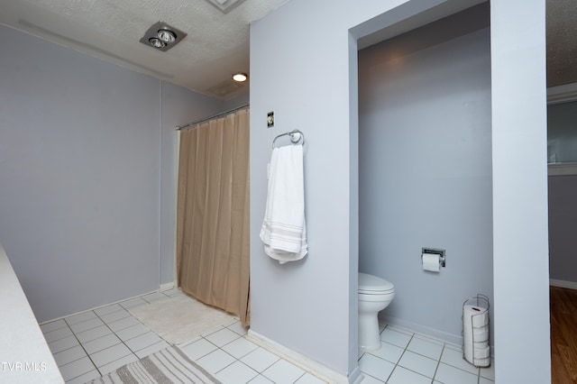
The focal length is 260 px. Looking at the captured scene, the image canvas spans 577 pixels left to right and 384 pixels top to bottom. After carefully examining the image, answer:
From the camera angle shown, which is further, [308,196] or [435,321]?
[435,321]

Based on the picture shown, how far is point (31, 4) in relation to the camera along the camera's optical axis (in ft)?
5.49

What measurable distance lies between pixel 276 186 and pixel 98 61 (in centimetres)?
215

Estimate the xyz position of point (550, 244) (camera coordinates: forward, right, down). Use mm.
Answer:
(3004, 3025, 609)

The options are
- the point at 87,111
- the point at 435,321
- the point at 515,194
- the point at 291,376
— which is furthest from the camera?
the point at 87,111

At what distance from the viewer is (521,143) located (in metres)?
0.91

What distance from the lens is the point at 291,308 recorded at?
5.37 ft

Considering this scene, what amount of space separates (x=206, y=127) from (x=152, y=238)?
1289 mm

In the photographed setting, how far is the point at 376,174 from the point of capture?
217 centimetres

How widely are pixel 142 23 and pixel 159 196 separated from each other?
1.60 metres

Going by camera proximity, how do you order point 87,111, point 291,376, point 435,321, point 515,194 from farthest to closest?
point 87,111
point 435,321
point 291,376
point 515,194

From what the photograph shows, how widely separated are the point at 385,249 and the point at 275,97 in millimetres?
1457

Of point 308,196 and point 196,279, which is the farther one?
point 196,279

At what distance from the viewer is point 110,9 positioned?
1703mm

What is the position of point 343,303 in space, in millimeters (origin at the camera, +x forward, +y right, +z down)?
(1404, 295, 601)

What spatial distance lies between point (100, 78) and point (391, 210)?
281 centimetres

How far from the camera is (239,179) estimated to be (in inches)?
84.8

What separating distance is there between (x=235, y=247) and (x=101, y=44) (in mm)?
1998

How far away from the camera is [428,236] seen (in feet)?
6.31

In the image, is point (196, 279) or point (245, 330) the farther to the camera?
point (196, 279)

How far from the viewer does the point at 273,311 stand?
1746 millimetres

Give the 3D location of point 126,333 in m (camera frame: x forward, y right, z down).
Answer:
(1.95, -1.21, 1.06)

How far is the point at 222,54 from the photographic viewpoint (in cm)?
226
